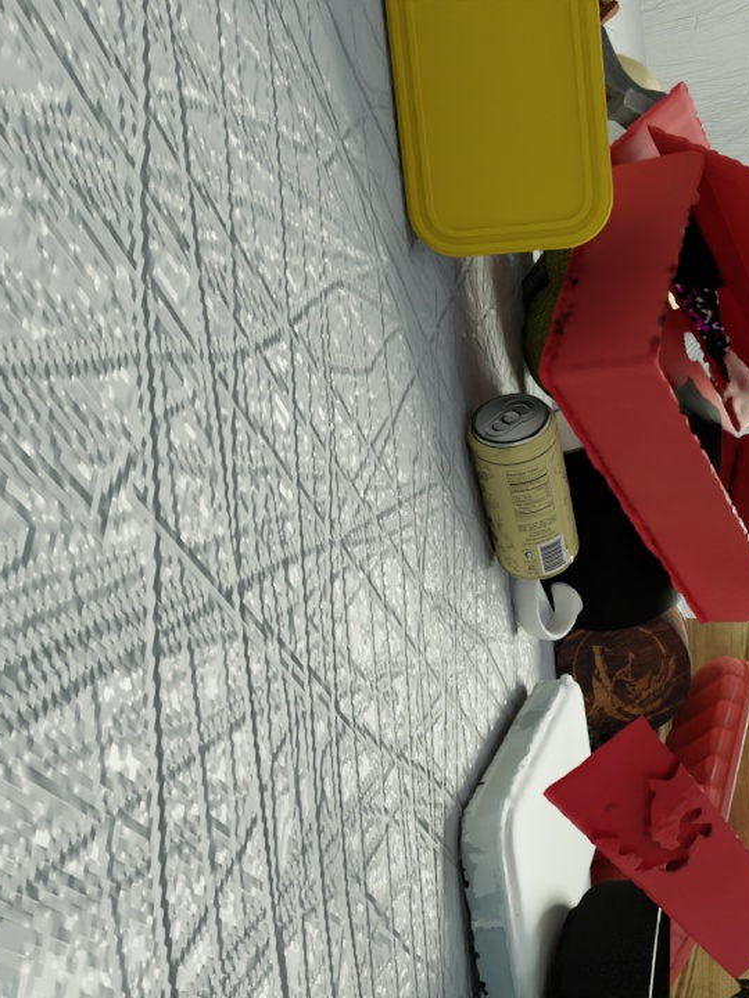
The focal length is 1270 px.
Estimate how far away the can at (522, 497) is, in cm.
55.5
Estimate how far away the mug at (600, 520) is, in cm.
65.0
